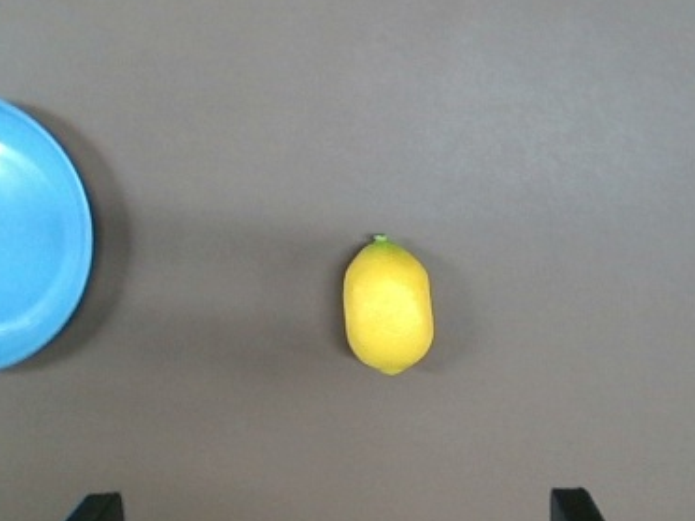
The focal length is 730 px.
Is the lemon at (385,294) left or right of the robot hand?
right
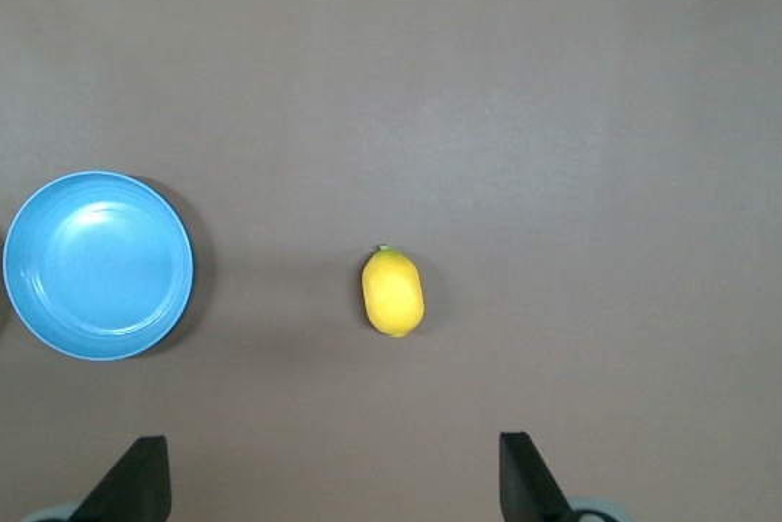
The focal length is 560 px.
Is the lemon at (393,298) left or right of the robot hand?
right
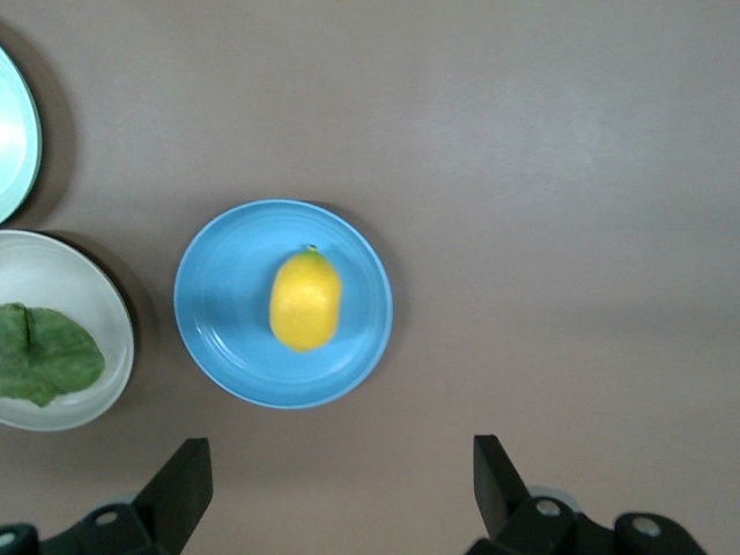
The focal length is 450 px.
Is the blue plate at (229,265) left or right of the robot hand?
left
